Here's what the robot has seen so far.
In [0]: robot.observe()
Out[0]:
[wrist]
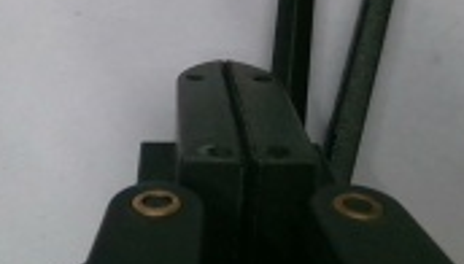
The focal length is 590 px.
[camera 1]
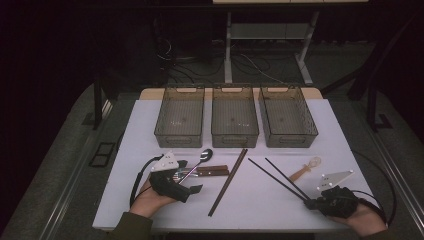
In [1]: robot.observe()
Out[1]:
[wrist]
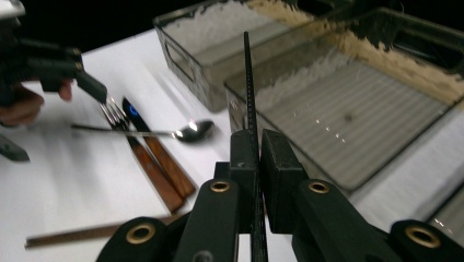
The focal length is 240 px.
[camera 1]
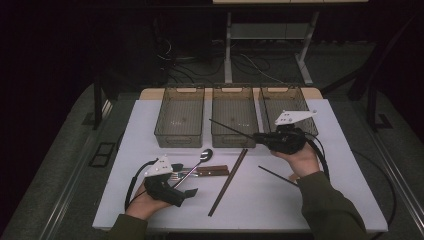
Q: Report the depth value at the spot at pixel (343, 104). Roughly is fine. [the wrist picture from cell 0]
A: Looks like 11cm.
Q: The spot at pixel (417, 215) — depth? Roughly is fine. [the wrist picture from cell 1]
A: It's roughly 21cm from the lens.
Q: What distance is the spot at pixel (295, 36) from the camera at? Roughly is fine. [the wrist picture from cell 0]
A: Approximately 12cm.
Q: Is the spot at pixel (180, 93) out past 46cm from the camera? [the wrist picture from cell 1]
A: no
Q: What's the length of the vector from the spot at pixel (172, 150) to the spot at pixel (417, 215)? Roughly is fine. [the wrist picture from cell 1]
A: It comes to 25cm.
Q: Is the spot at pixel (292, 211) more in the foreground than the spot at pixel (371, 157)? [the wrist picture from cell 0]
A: yes
